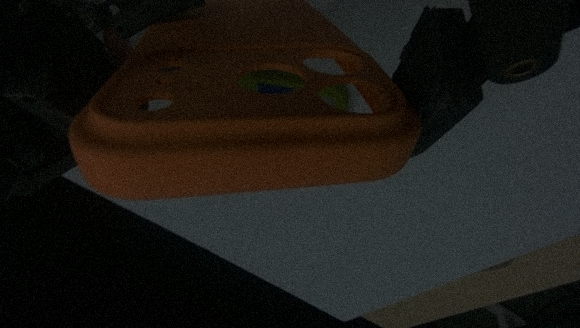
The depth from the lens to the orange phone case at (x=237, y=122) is 58 mm.
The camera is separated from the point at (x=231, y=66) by 79 mm.
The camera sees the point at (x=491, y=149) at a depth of 231 mm.
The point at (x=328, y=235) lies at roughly 348 mm from the camera.
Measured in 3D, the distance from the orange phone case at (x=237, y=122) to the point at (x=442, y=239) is 313 mm.
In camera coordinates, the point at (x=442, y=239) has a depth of 307 mm.
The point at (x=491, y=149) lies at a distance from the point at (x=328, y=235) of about 188 mm.
